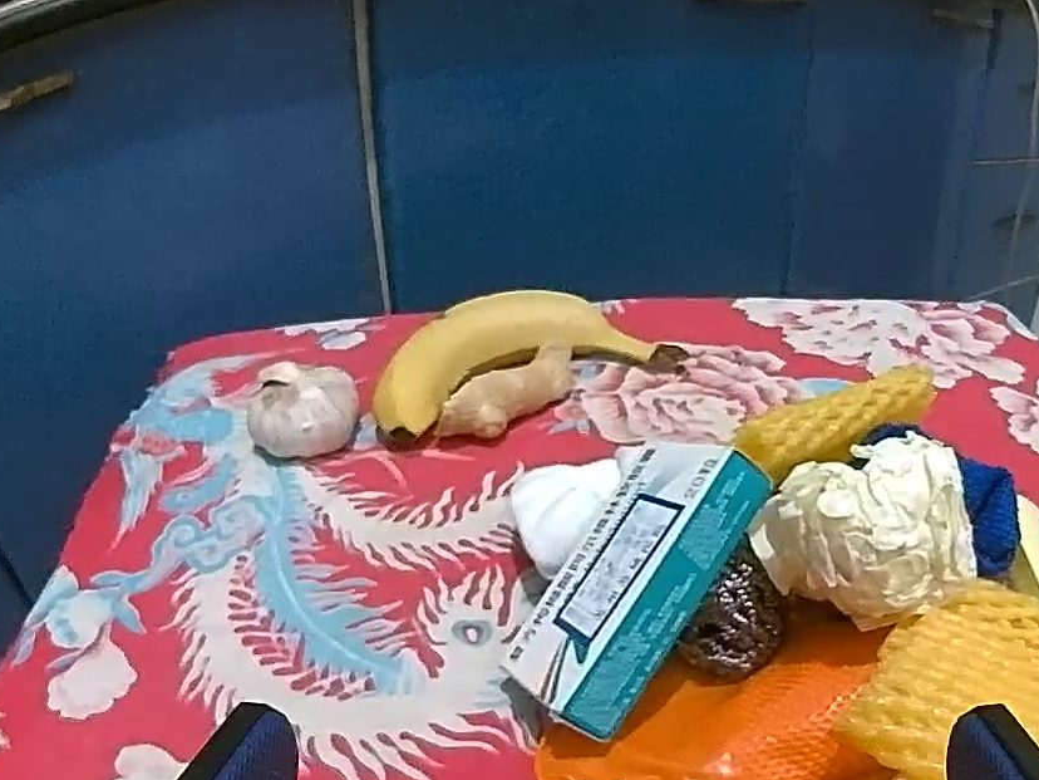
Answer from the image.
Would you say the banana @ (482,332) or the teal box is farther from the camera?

The banana

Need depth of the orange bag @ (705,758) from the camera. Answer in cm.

Approximately 20.1 cm

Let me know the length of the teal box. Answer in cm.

Approximately 8.8 cm

